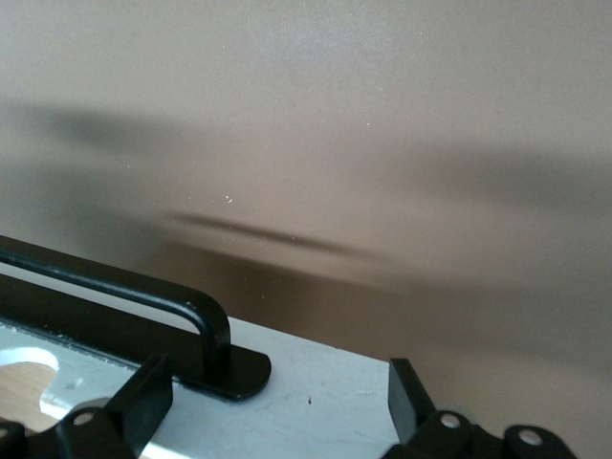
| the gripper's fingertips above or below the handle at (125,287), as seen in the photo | Below |
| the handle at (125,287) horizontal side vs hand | Left |
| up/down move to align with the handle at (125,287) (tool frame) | 1.5 inches up |
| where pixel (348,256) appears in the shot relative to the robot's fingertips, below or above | Above |
